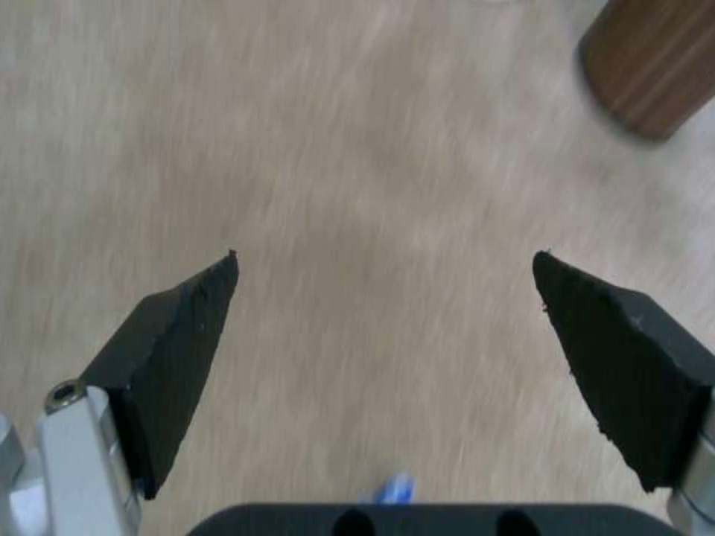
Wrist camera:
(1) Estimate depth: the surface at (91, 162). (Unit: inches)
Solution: about 19.1 in
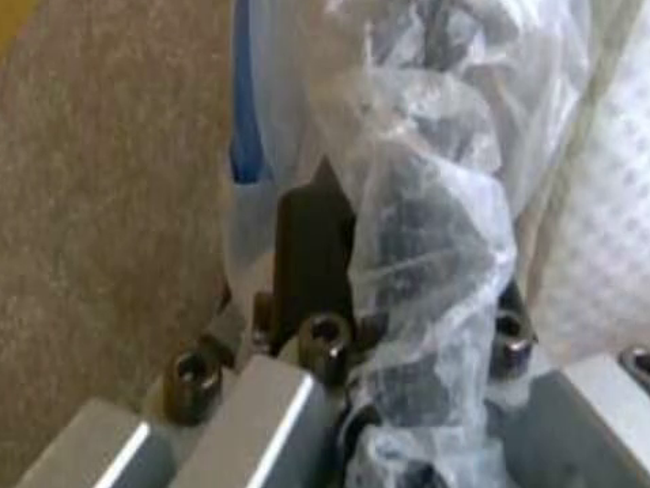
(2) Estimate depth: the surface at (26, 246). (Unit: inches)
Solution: about 14.1 in
